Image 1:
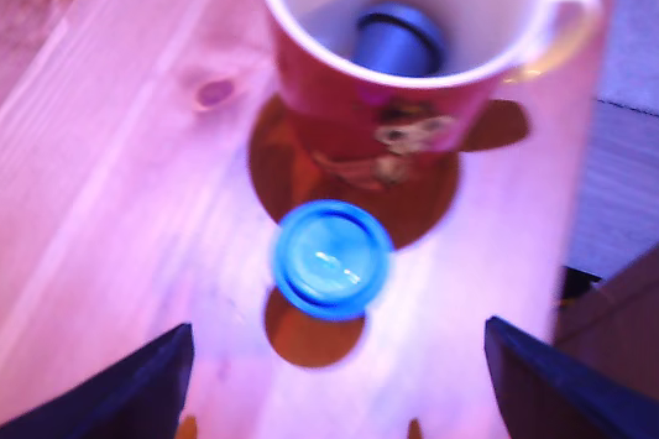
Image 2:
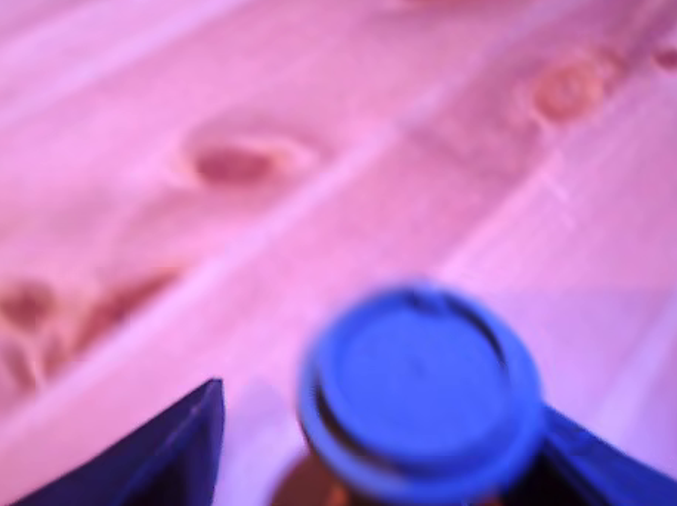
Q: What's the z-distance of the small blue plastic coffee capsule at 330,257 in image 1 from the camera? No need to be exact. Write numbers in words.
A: Six inches.
